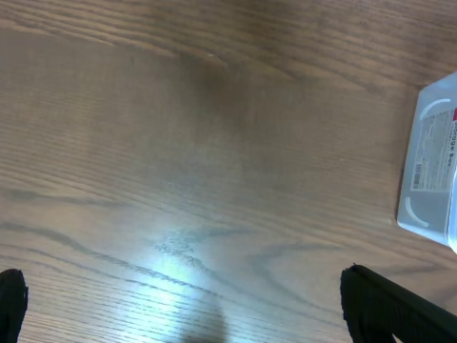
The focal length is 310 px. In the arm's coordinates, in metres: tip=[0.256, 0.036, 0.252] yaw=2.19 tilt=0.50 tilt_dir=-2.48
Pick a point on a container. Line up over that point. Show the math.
Container: at (448, 185)
Where the gripper would land: (197, 211)
Error right in the image ≈ 0.216 m
Error up in the image ≈ 0.031 m
Image right, in the arm's axes = (cos(yaw), sin(yaw)) = (cos(2.19), sin(2.19)) = (-0.580, 0.814)
Image up, in the arm's axes = (-sin(yaw), cos(yaw)) = (-0.814, -0.580)
Move = error right * image right + error up * image up = 0.216 * (-0.580, 0.814) + 0.031 * (-0.814, -0.580) = (-0.151, 0.158) m
Target = tip + move = (0.256, 0.036) + (-0.151, 0.158) = (0.105, 0.194) m
Distance to move = sqrt((-0.151)^2 + 0.158^2) = 0.219 m
Lined up before moving (within 0.02 m)? 0.219 >= 0.02, so no
